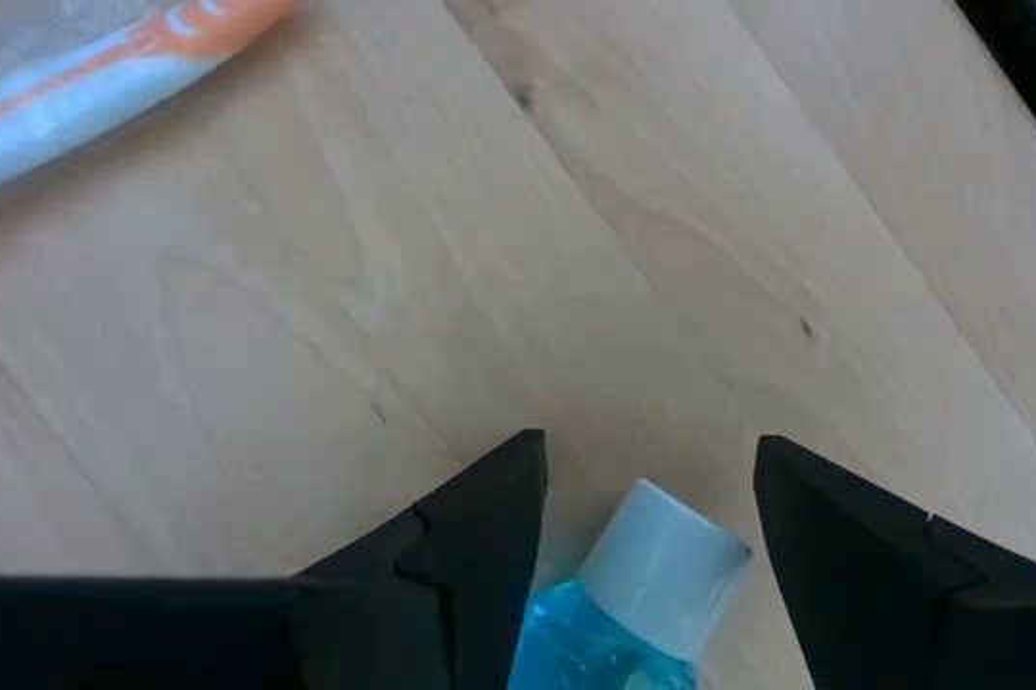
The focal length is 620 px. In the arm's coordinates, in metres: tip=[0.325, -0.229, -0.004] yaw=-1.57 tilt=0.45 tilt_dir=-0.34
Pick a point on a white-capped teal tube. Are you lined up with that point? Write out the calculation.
White-capped teal tube: pixel (632, 595)
Spot straight below the gripper: (646, 458)
Offset right in the picture ≈ -0.005 m
Offset up in the picture ≈ -0.021 m
Picture right, in the arm's axes = (cos(yaw), sin(yaw)) = (cos(-1.57), sin(-1.57)) = (0.001, -1.000)
Picture up, in the arm's axes = (-sin(yaw), cos(yaw)) = (1.000, 0.001)
Move = offset right × picture right + offset up × picture up = -0.005 × (0.001, -1.000) + (-0.021) × (1.000, 0.001) = (-0.021, 0.005) m
Goal = tip + move = (0.325, -0.229) + (-0.021, 0.005) = (0.304, -0.224) m
Distance to move = √((-0.021)² + 0.005²) = 0.022 m
Lined up (within 0.02 m)? 0.022 ≥ 0.02, so no
